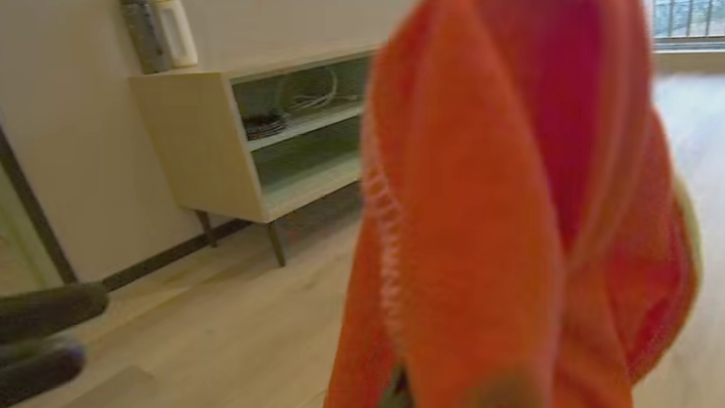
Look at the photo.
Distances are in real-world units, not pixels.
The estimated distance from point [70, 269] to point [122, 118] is forty-two centimetres.
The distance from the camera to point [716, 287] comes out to ninety-five centimetres.
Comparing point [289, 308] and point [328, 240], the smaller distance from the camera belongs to point [289, 308].
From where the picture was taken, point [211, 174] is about one hundred thirty-eight centimetres away.
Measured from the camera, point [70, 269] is one hundred forty-four centimetres away.
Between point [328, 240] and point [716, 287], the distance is one hundred six centimetres.
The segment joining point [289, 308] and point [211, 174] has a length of forty-two centimetres.
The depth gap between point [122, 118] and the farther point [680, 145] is thirty-eight centimetres.
